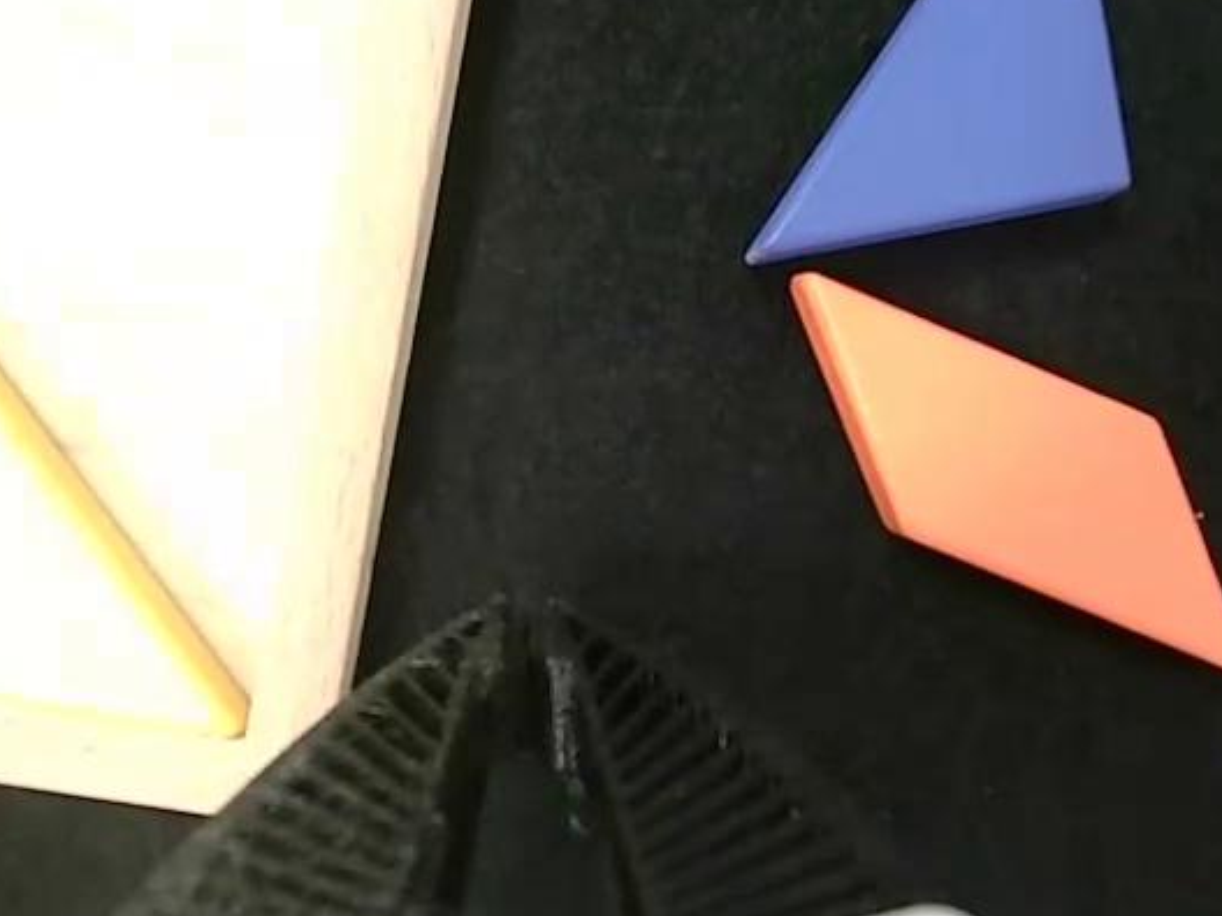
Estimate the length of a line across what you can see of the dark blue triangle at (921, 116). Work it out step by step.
Real size ≈ 2.7 cm
Opposite edges: (903, 16), (943, 231)
Size in the image = √((943 - 903)² + (231 - 16)²) = 219 px
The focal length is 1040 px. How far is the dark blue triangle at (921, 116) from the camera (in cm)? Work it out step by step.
Depth = focal length · real size / size in the image = 1040 · 2.7 / 219 = 12.8 cm
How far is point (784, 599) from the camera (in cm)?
14.1
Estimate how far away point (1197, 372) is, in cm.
14.3
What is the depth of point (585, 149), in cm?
13.8
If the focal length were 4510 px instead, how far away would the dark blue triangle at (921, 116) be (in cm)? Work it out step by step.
Depth = focal length · real size / size in the image = 4510 · 2.7 / 219 = 55.6 cm
